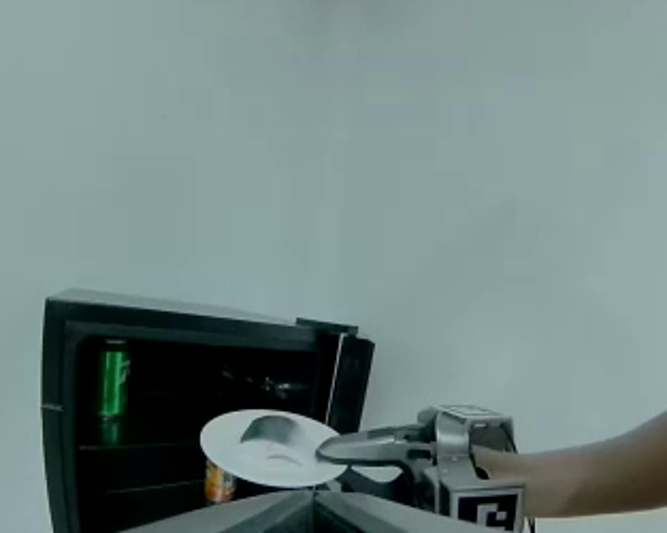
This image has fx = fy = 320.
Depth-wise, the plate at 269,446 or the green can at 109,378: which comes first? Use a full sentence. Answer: Depth-wise, of the plate at 269,446 and the green can at 109,378, the nearer is the plate.
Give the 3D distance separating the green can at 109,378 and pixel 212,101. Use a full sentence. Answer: The green can at 109,378 and pixel 212,101 sit about 64.3 cm from each other.
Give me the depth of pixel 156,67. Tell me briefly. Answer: Looking through the camera, pixel 156,67 is about 60.5 cm away.
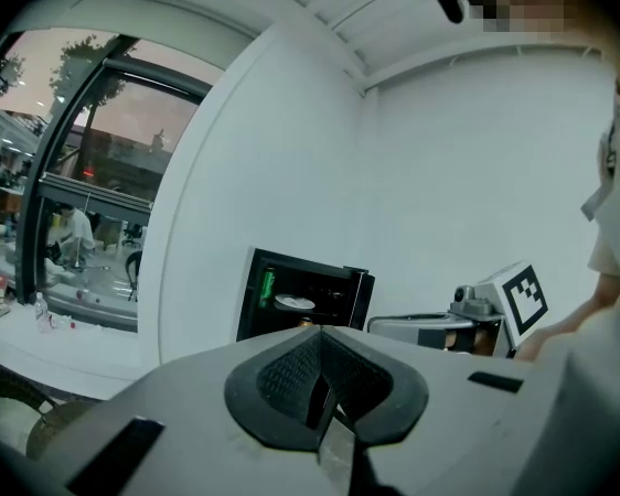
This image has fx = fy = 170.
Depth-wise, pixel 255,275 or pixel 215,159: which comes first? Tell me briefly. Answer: Depth-wise, of pixel 255,275 and pixel 215,159, the nearer is pixel 255,275.
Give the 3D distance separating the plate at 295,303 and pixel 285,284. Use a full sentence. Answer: The plate at 295,303 and pixel 285,284 sit about 10.5 cm from each other.
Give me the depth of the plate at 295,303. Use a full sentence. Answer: Looking through the camera, the plate at 295,303 is about 56.1 cm away.
